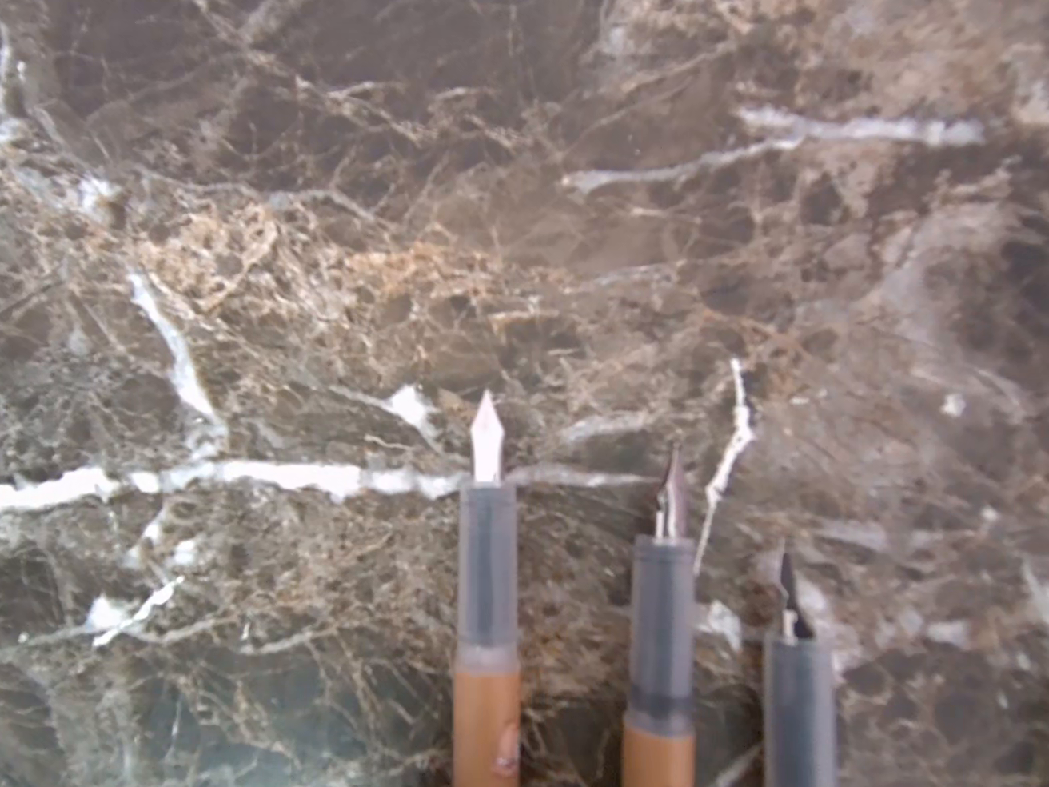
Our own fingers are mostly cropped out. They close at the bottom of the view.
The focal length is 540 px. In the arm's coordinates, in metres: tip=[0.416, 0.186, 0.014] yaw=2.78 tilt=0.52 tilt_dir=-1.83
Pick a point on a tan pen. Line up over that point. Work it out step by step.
Tan pen: at (486, 721)
Spot straight below the gripper: (511, 781)
Error right in the picture ≈ -0.004 m
Error up in the picture ≈ 0.010 m
Picture right, in the arm's axes = (cos(yaw), sin(yaw)) = (cos(2.78), sin(2.78)) = (-0.935, 0.354)
Picture up, in the arm's axes = (-sin(yaw), cos(yaw)) = (-0.354, -0.935)
Move = error right × picture right + error up × picture up = -0.004 × (-0.935, 0.354) + 0.010 × (-0.354, -0.935) = (0.000, -0.011) m
Goal = tip + move = (0.416, 0.186) + (0.000, -0.011) = (0.416, 0.175) m
Distance to move = √(0.000² + (-0.011)²) = 0.011 m
Already lined up (within 0.02 m)? 0.011 < 0.02, so yes
